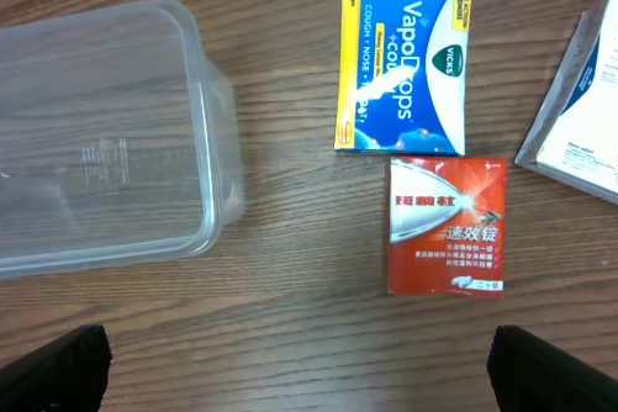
Q: how far are the fingertips from the red packet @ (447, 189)? I need it in centimeters. -> approx. 18.4 cm
How far is the container @ (70, 109) from the end of the gripper fingers? I need it in centimeters. -> approx. 30.7 cm
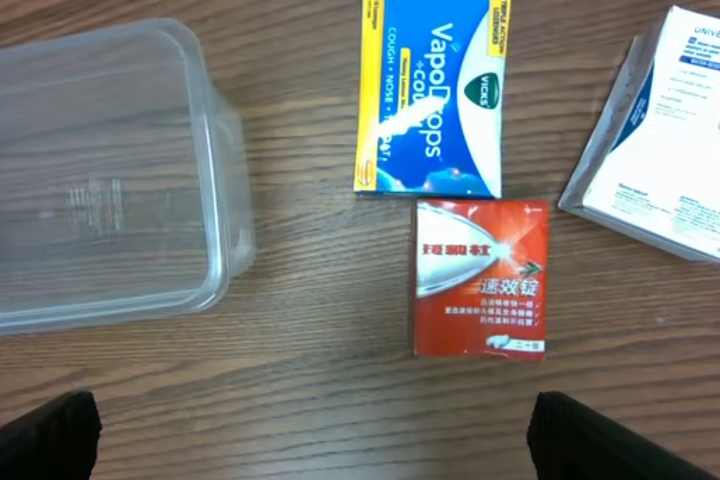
Q: how far are the fingertips from the container @ (58, 188)? I need it in centimeters. -> approx. 29.7 cm
How far is the red packet from the end of the gripper fingers? I need it in centimeters. -> approx. 18.3 cm
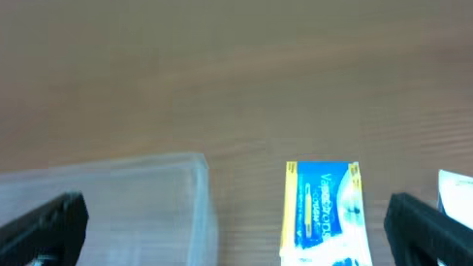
Q: how far are the fingertips from the container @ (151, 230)? I need it in centimeters. -> approx. 32.5 cm
